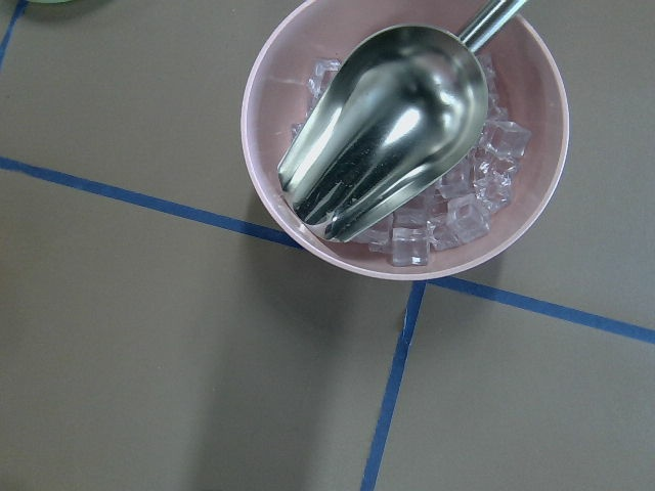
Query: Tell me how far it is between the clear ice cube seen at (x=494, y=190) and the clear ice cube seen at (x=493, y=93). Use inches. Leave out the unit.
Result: 2.8
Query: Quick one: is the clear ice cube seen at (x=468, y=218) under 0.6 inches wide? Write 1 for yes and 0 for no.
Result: 0
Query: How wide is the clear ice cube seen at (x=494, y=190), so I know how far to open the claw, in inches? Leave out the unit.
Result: 1.0
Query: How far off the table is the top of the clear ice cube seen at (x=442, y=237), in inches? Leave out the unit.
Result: 1.8
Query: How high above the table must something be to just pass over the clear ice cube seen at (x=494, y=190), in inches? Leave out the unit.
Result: 2.0
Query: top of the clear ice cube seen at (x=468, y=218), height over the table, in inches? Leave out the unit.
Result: 2.1
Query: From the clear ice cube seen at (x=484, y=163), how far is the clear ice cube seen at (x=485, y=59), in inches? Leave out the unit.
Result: 2.9
